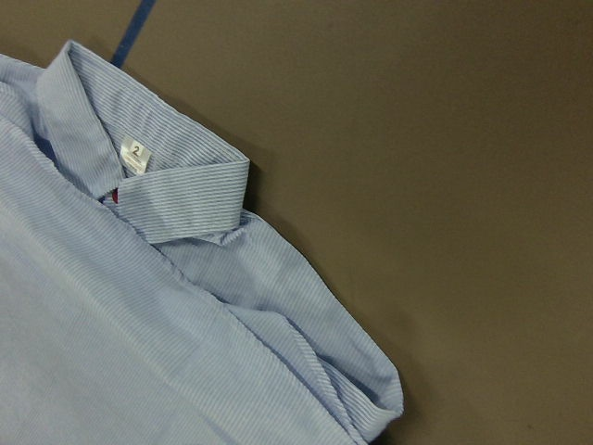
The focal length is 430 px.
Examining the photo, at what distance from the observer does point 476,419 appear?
0.907 feet

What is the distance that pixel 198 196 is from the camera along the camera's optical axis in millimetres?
287

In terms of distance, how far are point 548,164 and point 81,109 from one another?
305 millimetres

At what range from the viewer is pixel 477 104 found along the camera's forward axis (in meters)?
0.242

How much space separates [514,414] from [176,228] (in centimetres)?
25.0

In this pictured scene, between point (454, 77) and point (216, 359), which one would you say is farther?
point (216, 359)

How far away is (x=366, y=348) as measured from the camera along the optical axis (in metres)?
0.286

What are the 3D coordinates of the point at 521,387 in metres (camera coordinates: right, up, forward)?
(0.138, -0.103, 0.264)

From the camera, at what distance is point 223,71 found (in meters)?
0.284

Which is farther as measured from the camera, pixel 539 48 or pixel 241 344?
pixel 241 344

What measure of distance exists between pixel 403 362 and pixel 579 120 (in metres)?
0.177

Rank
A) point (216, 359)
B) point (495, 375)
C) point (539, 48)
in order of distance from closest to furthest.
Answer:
point (539, 48)
point (495, 375)
point (216, 359)

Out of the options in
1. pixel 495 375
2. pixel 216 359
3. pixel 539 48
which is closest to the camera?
pixel 539 48

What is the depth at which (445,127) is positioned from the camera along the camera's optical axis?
25.0 cm

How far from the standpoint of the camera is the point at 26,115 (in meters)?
0.331

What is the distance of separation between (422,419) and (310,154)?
192mm

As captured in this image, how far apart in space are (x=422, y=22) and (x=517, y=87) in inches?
2.53

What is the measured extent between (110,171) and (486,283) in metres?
0.260

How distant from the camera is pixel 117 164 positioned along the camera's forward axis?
30.1cm

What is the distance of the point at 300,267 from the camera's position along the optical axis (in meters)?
0.290

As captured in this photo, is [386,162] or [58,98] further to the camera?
[58,98]

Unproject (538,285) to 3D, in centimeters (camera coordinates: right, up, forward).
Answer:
(14.1, -3.7, 25.0)

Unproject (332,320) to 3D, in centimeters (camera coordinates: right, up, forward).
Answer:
(2.3, -6.7, 28.9)
